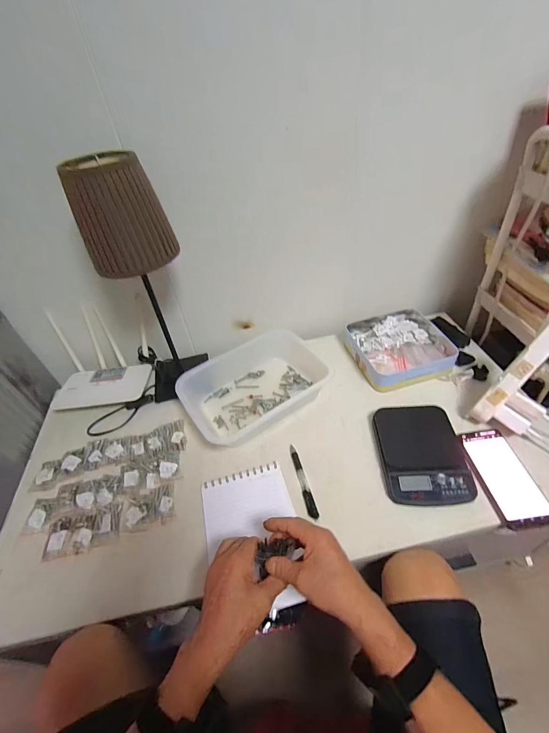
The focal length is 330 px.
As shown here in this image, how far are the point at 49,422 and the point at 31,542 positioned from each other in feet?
0.810

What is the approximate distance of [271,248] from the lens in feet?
2.514

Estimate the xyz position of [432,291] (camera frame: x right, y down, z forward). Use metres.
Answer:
(0.394, -0.187, 0.825)

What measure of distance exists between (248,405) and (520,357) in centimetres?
49.3

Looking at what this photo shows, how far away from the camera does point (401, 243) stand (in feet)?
2.553

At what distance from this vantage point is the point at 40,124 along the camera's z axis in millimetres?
691

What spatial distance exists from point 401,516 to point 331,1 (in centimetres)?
84.3

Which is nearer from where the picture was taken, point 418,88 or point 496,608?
point 418,88

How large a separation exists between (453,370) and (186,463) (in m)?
0.574

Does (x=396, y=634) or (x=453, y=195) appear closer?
(x=396, y=634)

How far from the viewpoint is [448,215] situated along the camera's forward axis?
29.13 inches

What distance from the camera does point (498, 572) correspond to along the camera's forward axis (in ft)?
2.646

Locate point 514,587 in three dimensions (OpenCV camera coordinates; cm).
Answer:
(56.4, 51.8, 77.8)

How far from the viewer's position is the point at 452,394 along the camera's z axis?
25.90 inches

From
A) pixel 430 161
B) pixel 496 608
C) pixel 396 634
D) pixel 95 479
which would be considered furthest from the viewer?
pixel 496 608

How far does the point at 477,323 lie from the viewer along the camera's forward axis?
79.0cm

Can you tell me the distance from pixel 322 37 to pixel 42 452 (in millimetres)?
910

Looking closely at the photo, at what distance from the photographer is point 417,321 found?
793 mm

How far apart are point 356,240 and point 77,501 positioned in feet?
2.531

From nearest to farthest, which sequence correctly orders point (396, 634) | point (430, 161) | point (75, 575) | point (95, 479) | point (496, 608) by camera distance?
point (396, 634) < point (75, 575) < point (95, 479) < point (430, 161) < point (496, 608)

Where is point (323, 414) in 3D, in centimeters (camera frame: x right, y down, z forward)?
(9.9, 9.6, 66.5)

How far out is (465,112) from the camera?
623 mm

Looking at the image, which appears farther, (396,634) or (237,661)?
(237,661)
